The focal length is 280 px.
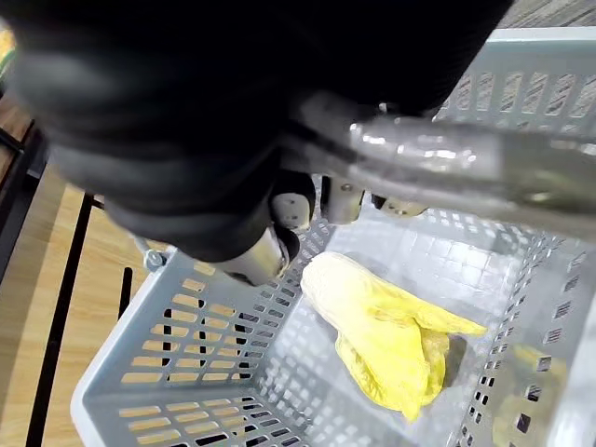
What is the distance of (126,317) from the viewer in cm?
22.3

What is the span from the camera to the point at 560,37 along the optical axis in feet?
0.490

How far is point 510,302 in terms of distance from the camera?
23.9cm

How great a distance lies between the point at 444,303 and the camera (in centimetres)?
28.1

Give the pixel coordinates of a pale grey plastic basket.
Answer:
[176, 359]

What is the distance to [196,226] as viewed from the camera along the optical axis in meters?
0.064

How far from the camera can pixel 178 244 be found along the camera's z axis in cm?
7.1

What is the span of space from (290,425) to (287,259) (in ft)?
0.908

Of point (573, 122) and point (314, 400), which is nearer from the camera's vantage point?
point (573, 122)

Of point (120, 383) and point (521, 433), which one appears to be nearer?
point (521, 433)

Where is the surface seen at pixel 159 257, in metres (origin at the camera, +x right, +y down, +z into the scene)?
(-0.106, 0.019, 0.227)

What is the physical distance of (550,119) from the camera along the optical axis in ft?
0.608

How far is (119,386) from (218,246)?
22.5 cm

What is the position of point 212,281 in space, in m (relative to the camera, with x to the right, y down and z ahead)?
(-0.071, 0.044, 0.256)

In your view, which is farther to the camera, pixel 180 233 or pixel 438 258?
pixel 438 258

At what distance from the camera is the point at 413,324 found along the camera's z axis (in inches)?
10.47

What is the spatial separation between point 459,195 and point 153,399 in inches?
10.98

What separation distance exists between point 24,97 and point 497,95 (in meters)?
0.253

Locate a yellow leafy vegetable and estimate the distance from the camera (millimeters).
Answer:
(386, 340), 267 millimeters
